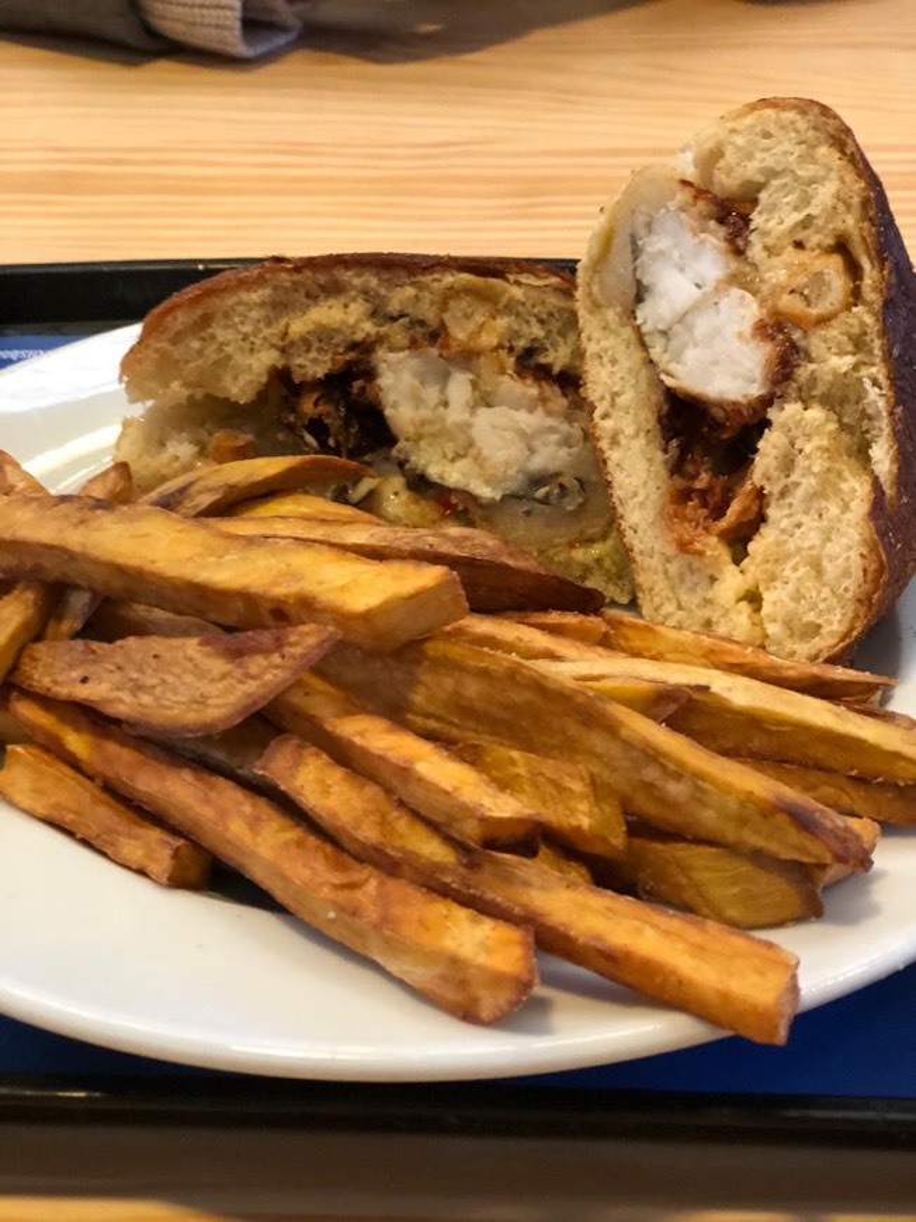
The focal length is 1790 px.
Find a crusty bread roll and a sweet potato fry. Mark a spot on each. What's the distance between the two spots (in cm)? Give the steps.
Crusty bread roll: at (389, 393), depth ~ 37.1 cm
Sweet potato fry: at (599, 746), depth ~ 26.5 cm
Offset across the image ~ 7.4 cm
Depth offset = 37.1 - 26.5 = 10.6 cm
Total distance = sqrt(offset across the image**2 + depth offset**2) = sqrt(7.4**2 + 10.6**2) = 12.9 cm
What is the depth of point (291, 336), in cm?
36.1
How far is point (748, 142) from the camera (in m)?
0.333
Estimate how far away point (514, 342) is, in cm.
36.6
